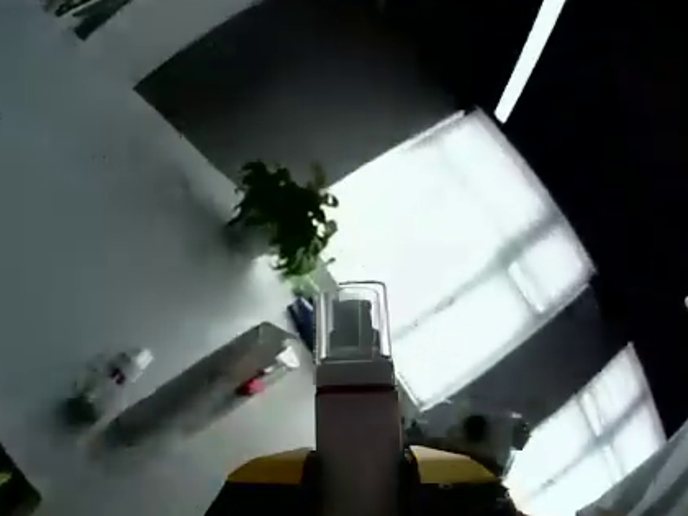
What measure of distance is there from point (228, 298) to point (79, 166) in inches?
16.56

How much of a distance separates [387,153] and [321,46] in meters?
1.360

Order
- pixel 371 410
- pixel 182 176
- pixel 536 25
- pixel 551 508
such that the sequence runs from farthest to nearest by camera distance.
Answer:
pixel 551 508 > pixel 536 25 > pixel 182 176 > pixel 371 410

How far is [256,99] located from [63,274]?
9.857 ft

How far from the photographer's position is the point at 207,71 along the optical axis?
9.605ft

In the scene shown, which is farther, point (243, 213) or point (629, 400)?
point (629, 400)

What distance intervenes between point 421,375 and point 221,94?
9.839ft

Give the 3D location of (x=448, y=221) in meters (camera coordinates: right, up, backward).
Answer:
(0.790, 0.284, -2.558)

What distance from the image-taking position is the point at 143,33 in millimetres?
1932

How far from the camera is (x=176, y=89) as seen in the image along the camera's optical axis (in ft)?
9.580

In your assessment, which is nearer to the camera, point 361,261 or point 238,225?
point 238,225

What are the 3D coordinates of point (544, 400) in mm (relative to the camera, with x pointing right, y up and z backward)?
(1546, -1054, -2165)

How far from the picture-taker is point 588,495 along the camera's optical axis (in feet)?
6.263

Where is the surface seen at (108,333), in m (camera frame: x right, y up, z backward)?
(-0.247, -0.073, -0.297)

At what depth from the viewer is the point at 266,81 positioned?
9.424ft

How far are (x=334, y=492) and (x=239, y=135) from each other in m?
3.080

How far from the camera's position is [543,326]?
7.515 ft

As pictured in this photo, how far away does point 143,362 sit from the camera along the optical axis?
30.5cm

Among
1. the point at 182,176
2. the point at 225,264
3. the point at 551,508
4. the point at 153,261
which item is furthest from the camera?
the point at 551,508

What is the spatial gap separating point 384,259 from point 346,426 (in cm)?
246.5

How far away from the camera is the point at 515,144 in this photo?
8.646 feet

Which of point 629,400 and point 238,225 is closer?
point 238,225

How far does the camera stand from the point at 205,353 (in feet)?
1.547
